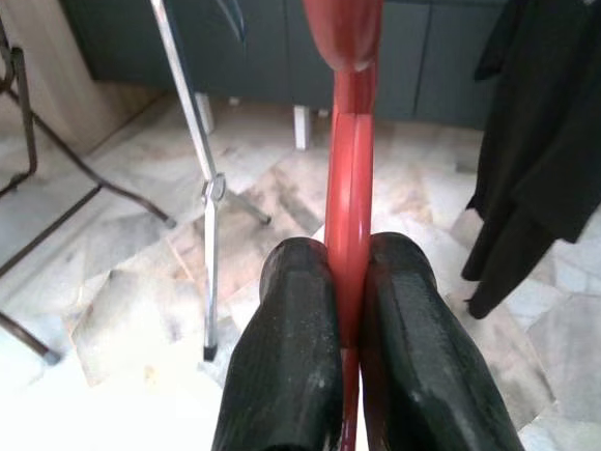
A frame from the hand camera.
**Question:** How far away from the viewer does the surface at (371, 264) sit?
A) 3.9 cm
B) 38.1 cm
C) 17.8 cm
D) 8.3 cm
**Answer:** D)

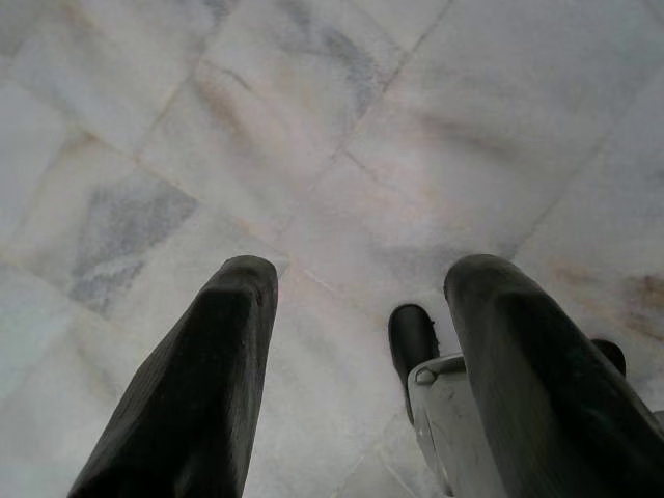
**Question:** How far away from the viewer does the surface at (159, 275) sit?
A) 548.6 cm
B) 272.7 cm
C) 135.6 cm
D) 67.4 cm
**Answer:** D)

